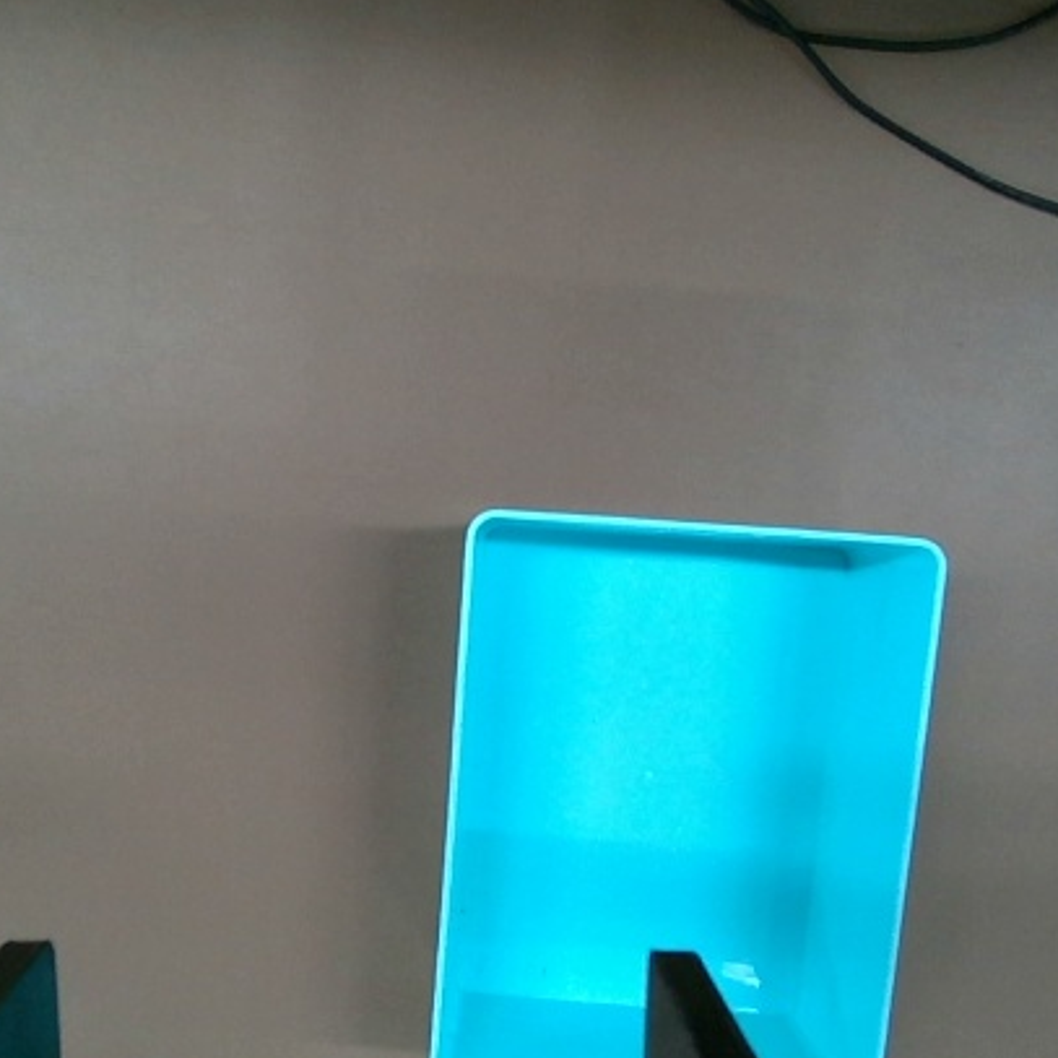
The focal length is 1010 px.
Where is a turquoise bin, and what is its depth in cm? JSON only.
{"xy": [695, 700], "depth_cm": 61.0}
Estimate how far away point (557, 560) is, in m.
0.60
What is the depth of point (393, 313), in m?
0.59
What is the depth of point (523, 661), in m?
0.61
